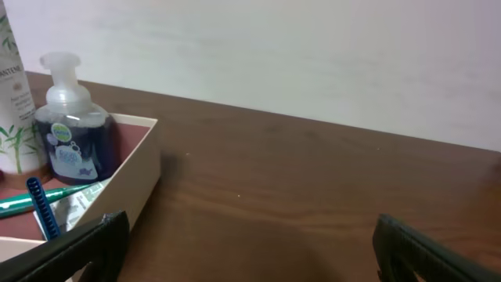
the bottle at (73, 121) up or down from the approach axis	down
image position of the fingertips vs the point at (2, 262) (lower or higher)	higher
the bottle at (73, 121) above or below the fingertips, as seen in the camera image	above
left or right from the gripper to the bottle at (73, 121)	left
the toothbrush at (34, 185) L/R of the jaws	left
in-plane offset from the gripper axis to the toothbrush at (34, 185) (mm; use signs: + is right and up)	(-200, -65)
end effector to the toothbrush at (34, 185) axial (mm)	122
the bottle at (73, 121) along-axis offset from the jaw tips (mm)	184
